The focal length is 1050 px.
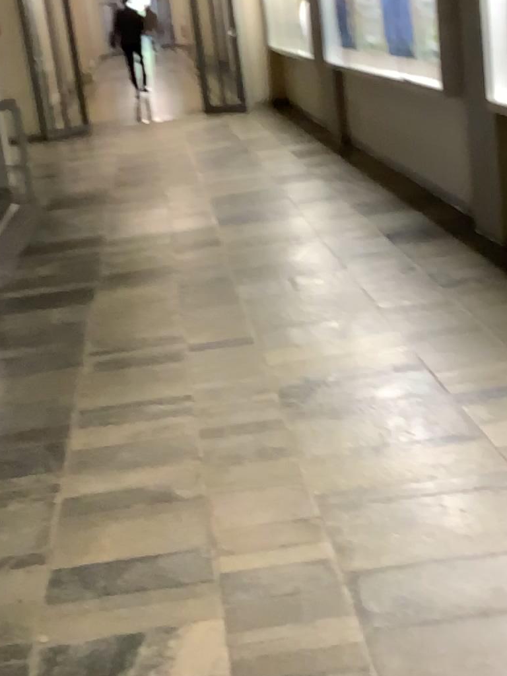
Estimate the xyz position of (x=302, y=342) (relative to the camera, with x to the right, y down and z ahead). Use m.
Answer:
(0.20, 0.02, 4.41)

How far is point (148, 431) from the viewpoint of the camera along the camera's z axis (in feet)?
12.1

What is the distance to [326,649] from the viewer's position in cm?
237

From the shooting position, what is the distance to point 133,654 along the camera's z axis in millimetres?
2429

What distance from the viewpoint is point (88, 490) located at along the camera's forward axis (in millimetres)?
3291

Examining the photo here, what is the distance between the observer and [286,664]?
7.66 feet

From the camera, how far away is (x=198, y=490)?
3.21 metres

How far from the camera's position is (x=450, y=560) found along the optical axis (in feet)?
8.76

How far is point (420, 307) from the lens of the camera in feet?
15.4

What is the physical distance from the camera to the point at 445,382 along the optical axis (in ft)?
12.5
